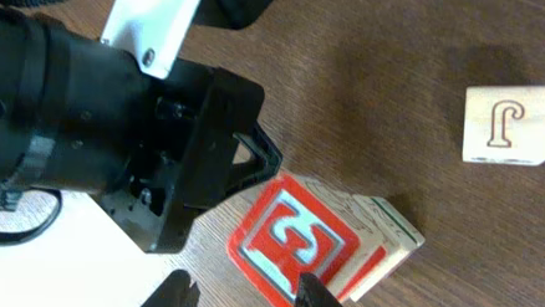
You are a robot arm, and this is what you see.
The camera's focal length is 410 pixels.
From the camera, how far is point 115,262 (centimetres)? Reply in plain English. The z-distance from the camera to point 115,262 is 29.1 cm.
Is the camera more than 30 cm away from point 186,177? No
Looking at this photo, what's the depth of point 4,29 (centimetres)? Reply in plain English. The distance from the camera to point 4,29 is 10.9 cm.
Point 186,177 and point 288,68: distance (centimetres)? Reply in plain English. Measured point to point, point 186,177 and point 288,68 are 14.2 cm apart.
